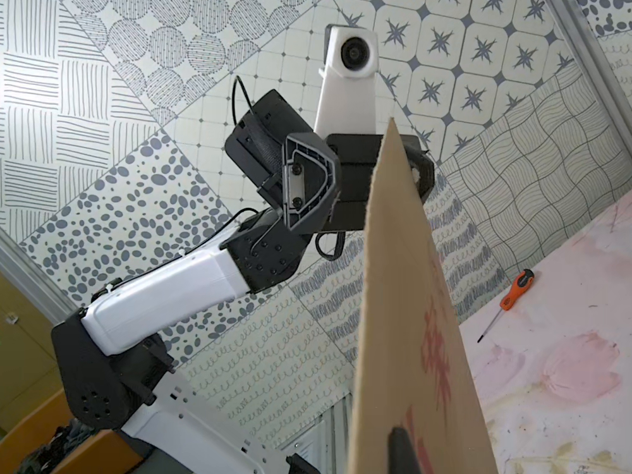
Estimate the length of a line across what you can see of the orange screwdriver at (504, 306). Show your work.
Actual size: about 15.5 cm
Edge pixels: (477, 341), (532, 271)
Apparent size = sqrt((532 - 477)^2 + (341 - 271)^2) = 89 px
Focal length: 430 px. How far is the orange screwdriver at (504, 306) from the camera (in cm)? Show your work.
Depth = focal length * actual size / apparent size = 430 * 15.5 / 89 = 74.9 cm
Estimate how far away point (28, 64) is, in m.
0.676
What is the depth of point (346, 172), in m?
0.320
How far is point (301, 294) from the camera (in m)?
0.812
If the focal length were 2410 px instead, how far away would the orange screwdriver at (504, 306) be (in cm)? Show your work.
Depth = focal length * actual size / apparent size = 2410 * 15.5 / 89 = 419.7 cm
